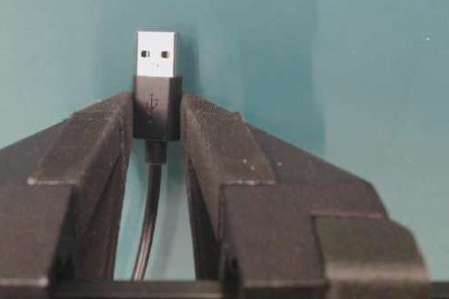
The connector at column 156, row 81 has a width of 0.013 m.
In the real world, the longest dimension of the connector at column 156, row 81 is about 0.030 m.
